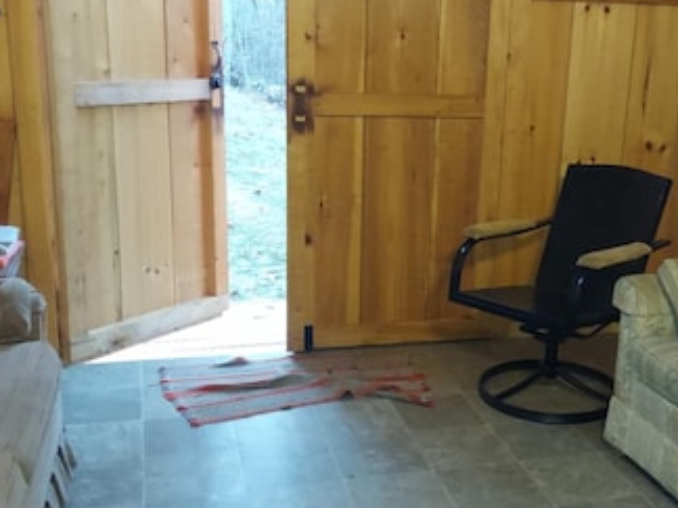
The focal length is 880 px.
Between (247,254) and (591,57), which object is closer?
(591,57)

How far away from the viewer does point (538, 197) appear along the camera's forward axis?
3.81m

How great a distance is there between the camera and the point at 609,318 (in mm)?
3064

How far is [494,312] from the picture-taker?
3.11 metres

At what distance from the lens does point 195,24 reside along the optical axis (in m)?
3.95

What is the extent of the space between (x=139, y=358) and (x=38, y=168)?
0.86 meters

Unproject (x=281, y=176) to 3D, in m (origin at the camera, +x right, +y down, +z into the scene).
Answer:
(-0.33, -0.46, 5.30)

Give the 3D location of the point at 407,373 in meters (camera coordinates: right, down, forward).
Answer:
(0.27, 0.48, 3.52)

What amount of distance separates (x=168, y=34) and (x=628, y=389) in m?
2.40

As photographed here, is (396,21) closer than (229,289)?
Yes

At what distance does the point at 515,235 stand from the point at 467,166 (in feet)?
1.17

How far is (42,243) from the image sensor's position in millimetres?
3411

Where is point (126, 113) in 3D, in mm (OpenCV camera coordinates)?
(-857, -571, 3749)

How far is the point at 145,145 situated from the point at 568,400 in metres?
2.04

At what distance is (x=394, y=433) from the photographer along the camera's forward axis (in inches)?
118

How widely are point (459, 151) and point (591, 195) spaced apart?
0.59 m

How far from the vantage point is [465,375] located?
352 cm

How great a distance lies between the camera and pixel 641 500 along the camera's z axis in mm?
2552

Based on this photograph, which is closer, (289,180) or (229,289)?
(289,180)

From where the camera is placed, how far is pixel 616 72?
3.73 m

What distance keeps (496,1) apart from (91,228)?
1.88 m
